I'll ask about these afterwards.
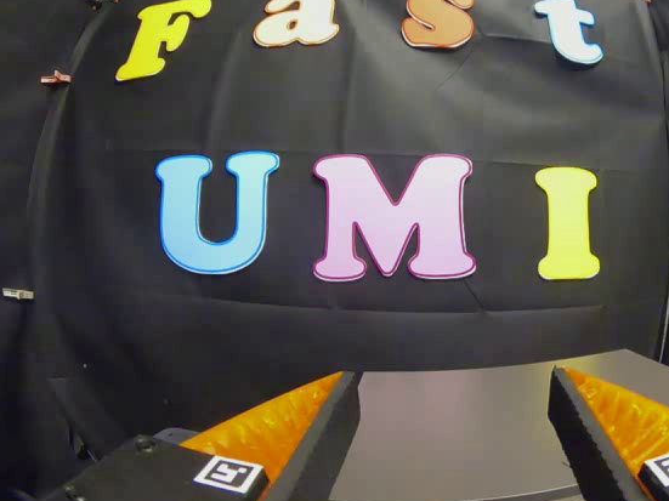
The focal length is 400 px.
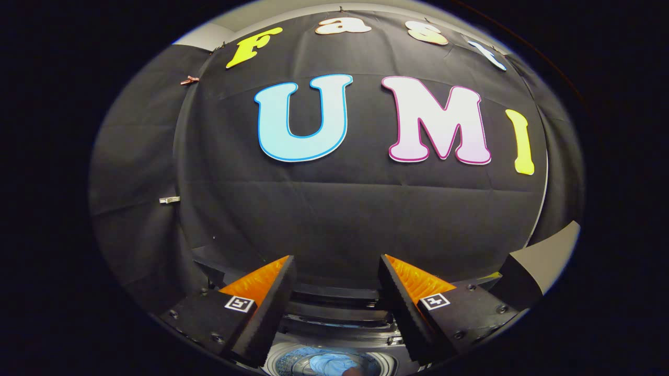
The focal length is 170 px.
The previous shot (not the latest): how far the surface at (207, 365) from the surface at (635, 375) 0.898 metres.
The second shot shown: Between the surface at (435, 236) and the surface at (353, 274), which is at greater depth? The surface at (353, 274).
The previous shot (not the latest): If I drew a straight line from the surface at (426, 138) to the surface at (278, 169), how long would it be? 0.355 metres.
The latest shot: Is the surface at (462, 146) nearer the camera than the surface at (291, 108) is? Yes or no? Yes.
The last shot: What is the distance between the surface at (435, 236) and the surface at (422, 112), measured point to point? 0.442 metres.
